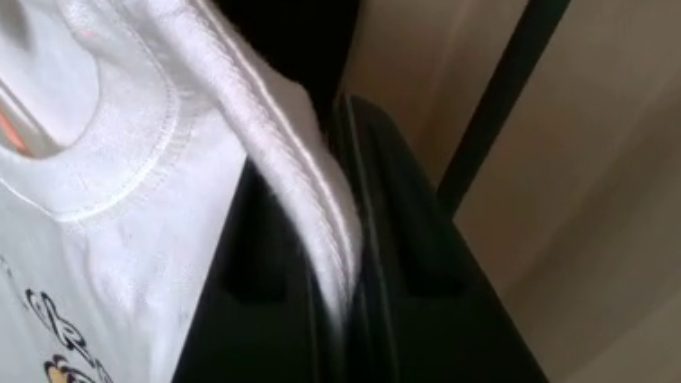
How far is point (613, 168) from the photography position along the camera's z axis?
63.1cm

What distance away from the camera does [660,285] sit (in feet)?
2.21

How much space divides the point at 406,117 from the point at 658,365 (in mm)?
415

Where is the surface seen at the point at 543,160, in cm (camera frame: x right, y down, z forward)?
(22.7, -3.6, 68.5)

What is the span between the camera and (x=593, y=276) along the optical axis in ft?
2.38

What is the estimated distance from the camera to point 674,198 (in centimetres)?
60.7

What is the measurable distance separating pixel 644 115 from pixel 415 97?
0.27 metres

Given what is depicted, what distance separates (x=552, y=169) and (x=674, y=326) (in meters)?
0.21

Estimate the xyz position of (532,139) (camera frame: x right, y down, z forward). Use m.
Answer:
(0.213, -0.060, 0.677)

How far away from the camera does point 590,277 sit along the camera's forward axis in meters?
0.73

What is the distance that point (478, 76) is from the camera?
0.68 meters

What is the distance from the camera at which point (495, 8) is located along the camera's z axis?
0.62 meters

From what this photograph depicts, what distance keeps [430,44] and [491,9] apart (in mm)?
96

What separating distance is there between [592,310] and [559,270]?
0.196 feet

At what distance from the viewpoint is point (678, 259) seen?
25.25 inches

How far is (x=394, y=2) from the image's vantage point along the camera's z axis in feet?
2.33

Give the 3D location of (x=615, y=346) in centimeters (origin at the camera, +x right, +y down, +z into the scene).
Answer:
(33.1, 18.6, 76.1)
